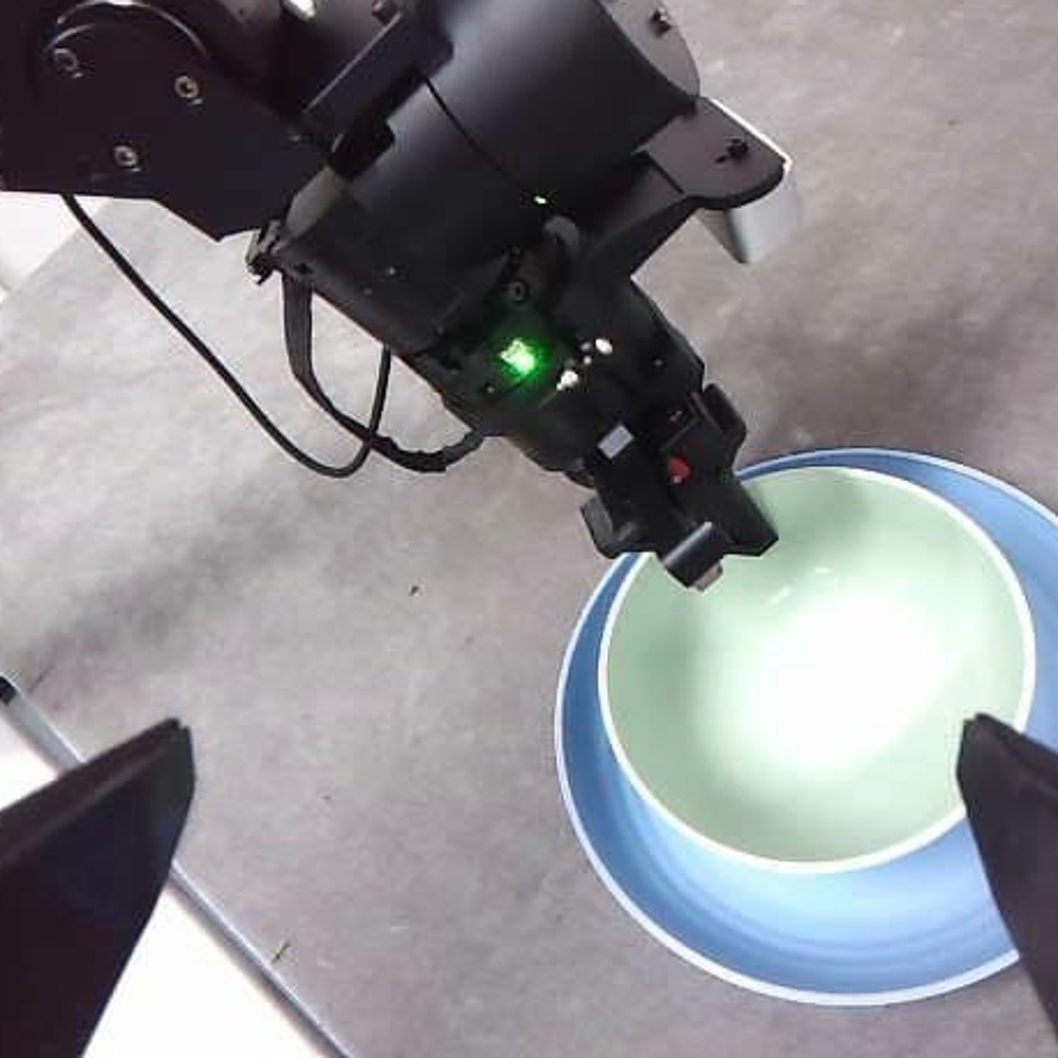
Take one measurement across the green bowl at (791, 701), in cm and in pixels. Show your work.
Physical size ≈ 13.9 cm
Edges: (699, 837), (932, 496)
Size in the image = sqrt((932 - 699)^2 + (837 - 496)^2) = 413 px
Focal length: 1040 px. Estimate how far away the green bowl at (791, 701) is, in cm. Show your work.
Distance = focal length * physical size / size in the image = 1040 * 13.9 / 413 = 35.0 cm
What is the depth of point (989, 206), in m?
0.482
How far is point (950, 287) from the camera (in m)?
0.464
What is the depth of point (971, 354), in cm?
44.1
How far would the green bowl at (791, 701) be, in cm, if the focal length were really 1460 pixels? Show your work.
Distance = focal length * physical size / size in the image = 1460 * 13.9 / 413 = 49.1 cm
